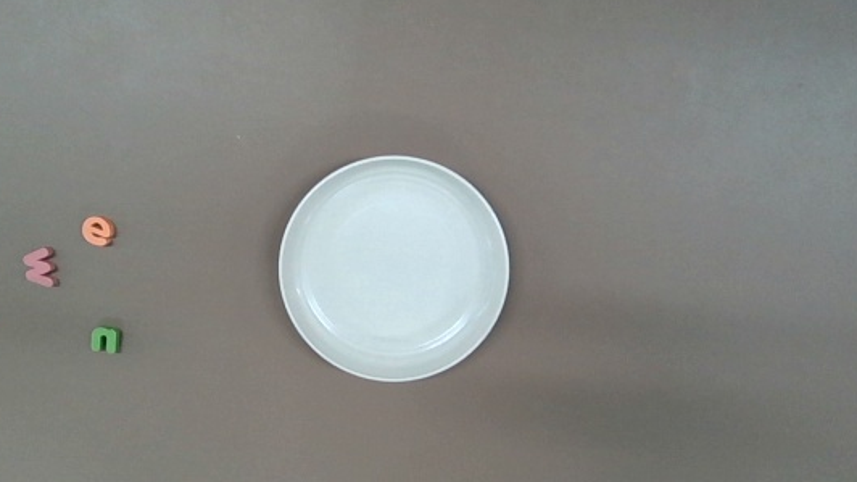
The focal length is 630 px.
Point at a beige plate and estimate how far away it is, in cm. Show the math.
Pixel: (392, 270)
Endpoints: (277, 269), (509, 269)
Span in the image = 509 - 277 = 232 px
Physical span ≈ 20.0 cm
Distance = focal length × physical span / span in the image = 630 × 20.0 / 232 = 54.3 cm
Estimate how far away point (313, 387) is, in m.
0.588
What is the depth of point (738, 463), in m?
0.595
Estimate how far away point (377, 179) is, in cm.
53.3
